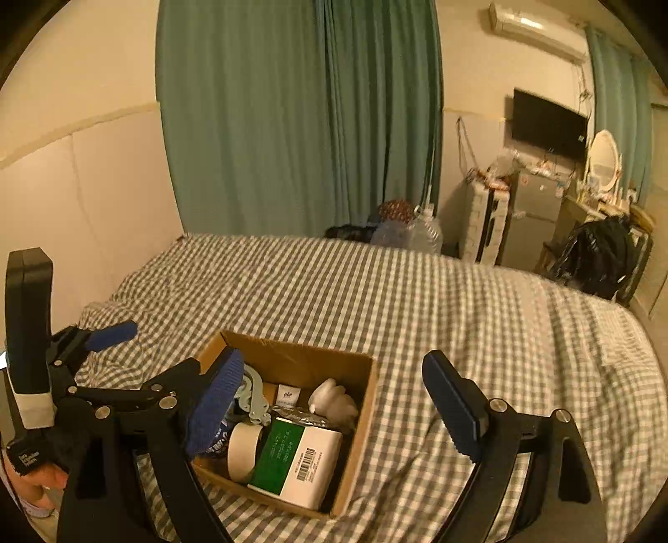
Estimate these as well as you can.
pixel (501, 128) camera depth: 144.1 cm.
pixel (324, 366)–pixel (501, 128) distance: 217.2 cm.
pixel (324, 366) vs pixel (228, 173) farther: Pixel (228, 173).
pixel (215, 461) compared to pixel (367, 181), nearer: Pixel (215, 461).
estimated depth of pixel (292, 103): 136.6 cm.
